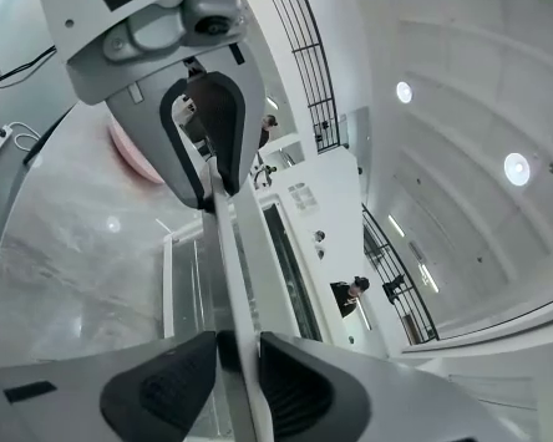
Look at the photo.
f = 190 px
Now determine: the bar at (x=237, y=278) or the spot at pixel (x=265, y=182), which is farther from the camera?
spot at pixel (x=265, y=182)

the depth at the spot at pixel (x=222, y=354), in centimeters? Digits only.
9.8

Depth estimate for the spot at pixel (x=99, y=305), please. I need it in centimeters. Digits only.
15.5

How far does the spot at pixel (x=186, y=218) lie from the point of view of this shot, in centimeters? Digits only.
47.3

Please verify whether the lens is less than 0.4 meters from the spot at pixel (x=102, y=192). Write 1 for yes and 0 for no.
1

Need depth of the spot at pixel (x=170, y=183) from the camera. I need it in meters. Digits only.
0.113

